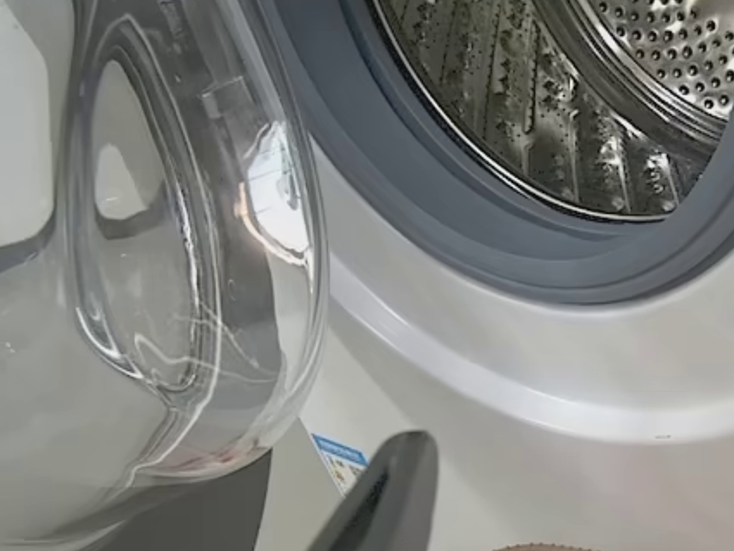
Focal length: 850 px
Query: Could you figure out which of point (x=553, y=356) and point (x=712, y=228) is farther away?
Result: point (x=553, y=356)
Query: Give me the range from the camera to point (x=415, y=171).
Result: 20.9 inches
Query: Quick check: how far is point (x=486, y=251) from point (x=553, y=356)?
Result: 3.0 inches
Query: Camera-to-point (x=486, y=251) range?
Result: 19.4 inches
Query: Which of point (x=529, y=213) or point (x=372, y=370) is the shorter distance from the camera?
Result: point (x=529, y=213)
Query: What distance is there between point (x=415, y=171) and point (x=527, y=403)?
Result: 6.3 inches
Query: What's the camera's distance to point (x=527, y=403)?
Result: 20.4 inches
Query: Estimate the real-world distance between point (x=712, y=228) and point (x=529, y=213).
Result: 6.2 inches
